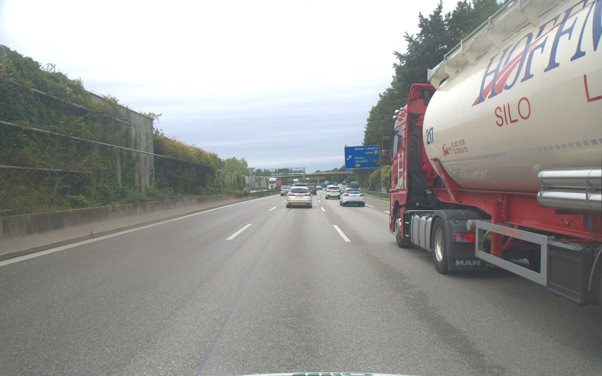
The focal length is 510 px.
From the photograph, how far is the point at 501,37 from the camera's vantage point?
714cm

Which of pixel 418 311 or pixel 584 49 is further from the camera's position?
pixel 418 311

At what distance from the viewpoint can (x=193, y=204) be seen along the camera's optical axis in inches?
1142

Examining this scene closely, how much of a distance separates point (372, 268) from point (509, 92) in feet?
14.1

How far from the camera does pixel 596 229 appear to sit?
17.3ft

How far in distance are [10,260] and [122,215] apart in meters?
7.90

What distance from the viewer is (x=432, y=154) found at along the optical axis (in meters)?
11.3

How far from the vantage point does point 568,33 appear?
495cm

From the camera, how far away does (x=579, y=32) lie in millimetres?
4718

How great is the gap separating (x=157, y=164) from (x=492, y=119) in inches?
832

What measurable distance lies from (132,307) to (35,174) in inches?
341

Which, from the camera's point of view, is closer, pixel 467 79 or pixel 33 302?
pixel 33 302

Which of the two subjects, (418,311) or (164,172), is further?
(164,172)

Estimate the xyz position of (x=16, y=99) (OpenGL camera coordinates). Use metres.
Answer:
(-7.20, 2.03, -12.61)

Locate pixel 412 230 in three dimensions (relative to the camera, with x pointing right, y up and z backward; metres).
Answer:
(2.41, -0.97, -11.39)

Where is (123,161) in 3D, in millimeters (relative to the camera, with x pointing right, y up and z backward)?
(-7522, 910, -20847)

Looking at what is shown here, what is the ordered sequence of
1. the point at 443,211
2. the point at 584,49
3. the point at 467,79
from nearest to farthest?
1. the point at 584,49
2. the point at 467,79
3. the point at 443,211

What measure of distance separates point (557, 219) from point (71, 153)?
45.4 feet

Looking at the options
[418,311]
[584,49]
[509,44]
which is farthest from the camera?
[509,44]

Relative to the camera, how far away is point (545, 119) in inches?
212

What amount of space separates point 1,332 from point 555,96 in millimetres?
6112

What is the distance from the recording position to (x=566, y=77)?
4.87 m

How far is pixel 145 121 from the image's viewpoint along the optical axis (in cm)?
2401
